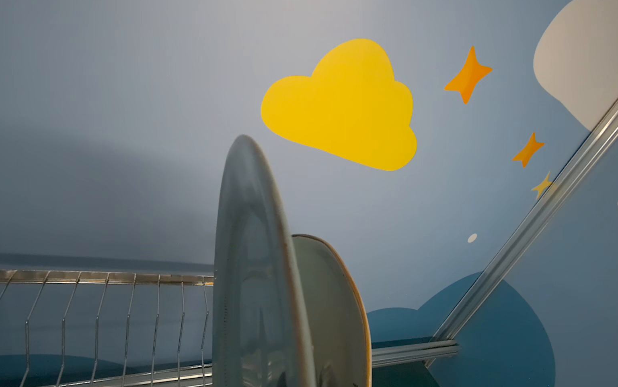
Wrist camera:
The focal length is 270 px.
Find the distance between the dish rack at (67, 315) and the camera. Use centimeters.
I'd say 34.0 centimeters.

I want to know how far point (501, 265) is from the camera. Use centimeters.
About 71.5 centimeters.

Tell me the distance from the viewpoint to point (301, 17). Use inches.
Estimated at 11.8 inches.

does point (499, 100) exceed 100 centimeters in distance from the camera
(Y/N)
N

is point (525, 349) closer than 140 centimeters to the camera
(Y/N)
Y

